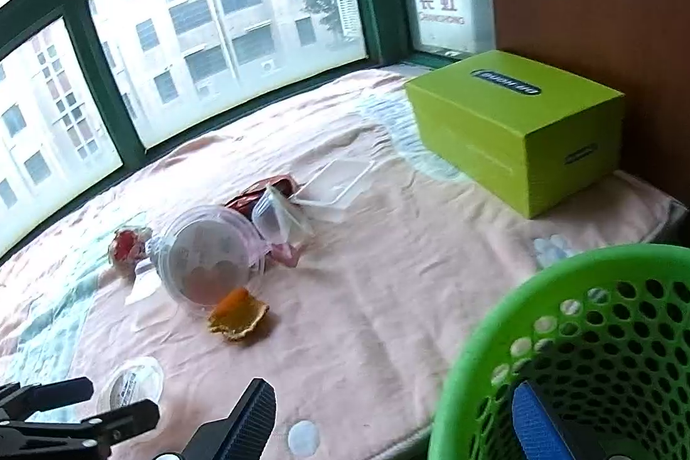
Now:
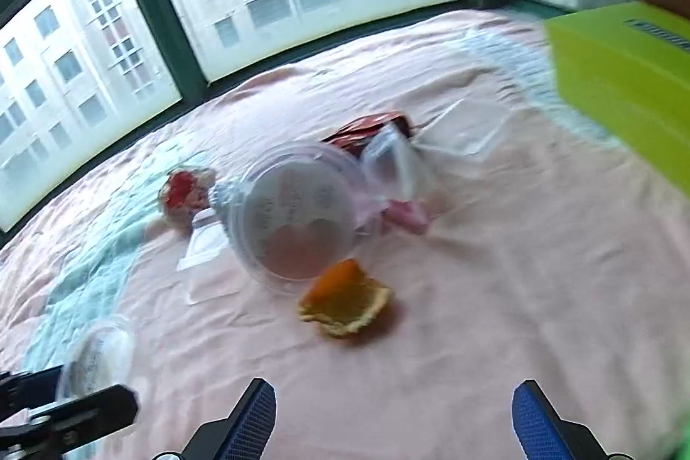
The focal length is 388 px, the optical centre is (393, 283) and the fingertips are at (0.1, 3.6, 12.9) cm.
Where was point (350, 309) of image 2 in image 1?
[242, 321]
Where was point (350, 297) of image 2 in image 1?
[242, 313]
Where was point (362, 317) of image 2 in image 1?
[250, 325]
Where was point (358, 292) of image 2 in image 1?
[247, 309]
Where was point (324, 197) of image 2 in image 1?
[225, 244]
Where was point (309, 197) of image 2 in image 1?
[214, 245]
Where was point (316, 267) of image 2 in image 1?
[221, 295]
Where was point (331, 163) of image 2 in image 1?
[229, 220]
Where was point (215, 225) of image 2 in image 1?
[152, 270]
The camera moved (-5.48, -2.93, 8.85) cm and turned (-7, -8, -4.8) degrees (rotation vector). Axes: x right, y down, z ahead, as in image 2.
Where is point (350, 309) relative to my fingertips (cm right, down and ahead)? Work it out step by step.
In image 1: (242, 321)
Lens distortion: too large to triangulate
Depth by eye ≈ 21.4 cm
Right of the camera = (x − centre x) × depth ÷ focal length = (350 − 393) × 21.4 ÷ 388 = -2.4 cm
Down from the camera = (y − centre y) × depth ÷ focal length = (309 − 283) × 21.4 ÷ 388 = 1.4 cm
From the fingertips = (right, down, depth) − fingertips = (-2.4, 1.4, 21.4) − (0.1, 3.6, 12.9) = (-2.5, -2.2, 8.5) cm
Would the fingertips close on that exact spot? no
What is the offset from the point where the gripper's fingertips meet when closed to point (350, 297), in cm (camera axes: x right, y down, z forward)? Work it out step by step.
In image 1: (242, 313)
Lens distortion: too large to triangulate
Depth by eye ≈ 21.5 cm
Right of the camera = (x − centre x) × depth ÷ focal length = (350 − 393) × 21.5 ÷ 388 = -2.4 cm
Down from the camera = (y − centre y) × depth ÷ focal length = (297 − 283) × 21.5 ÷ 388 = 0.8 cm
From the fingertips = (right, down, depth) − fingertips = (-2.4, 0.8, 21.5) − (0.1, 3.6, 12.9) = (-2.5, -2.8, 8.6) cm
Would the fingertips close on that exact spot? no
